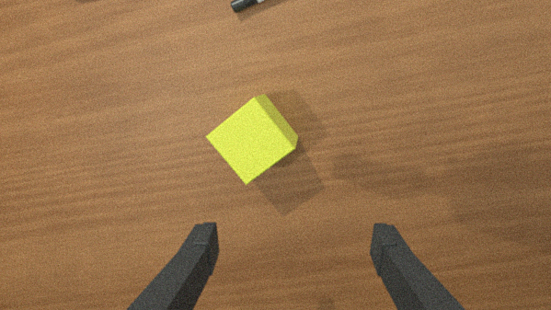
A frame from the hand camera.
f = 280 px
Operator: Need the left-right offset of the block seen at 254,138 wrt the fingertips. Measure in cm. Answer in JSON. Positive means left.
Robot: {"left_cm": 3.0}
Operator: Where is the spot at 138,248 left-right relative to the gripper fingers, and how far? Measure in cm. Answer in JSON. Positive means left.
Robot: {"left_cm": 16.7}
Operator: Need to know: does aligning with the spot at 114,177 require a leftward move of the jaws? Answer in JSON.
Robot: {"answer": true}
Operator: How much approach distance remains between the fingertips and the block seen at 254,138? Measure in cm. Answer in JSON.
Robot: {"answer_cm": 8.1}
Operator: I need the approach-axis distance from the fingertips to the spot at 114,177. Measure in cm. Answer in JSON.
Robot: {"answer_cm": 13.3}
